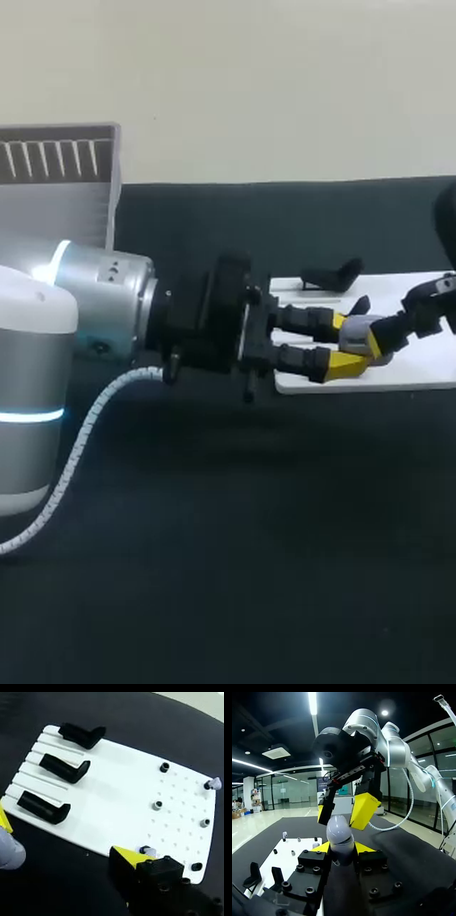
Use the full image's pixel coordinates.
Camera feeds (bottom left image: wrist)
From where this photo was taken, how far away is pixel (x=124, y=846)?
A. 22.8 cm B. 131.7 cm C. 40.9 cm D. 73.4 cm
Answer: A. 22.8 cm
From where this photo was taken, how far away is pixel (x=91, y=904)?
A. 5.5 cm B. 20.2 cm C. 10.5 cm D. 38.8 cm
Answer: B. 20.2 cm
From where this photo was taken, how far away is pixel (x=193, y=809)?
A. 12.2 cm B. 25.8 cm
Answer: B. 25.8 cm
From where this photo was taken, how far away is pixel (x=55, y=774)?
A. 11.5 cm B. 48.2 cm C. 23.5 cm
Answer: C. 23.5 cm
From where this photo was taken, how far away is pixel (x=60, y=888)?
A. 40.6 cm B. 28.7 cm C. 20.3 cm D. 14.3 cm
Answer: C. 20.3 cm
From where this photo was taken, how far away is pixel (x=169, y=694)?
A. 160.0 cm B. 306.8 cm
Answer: A. 160.0 cm
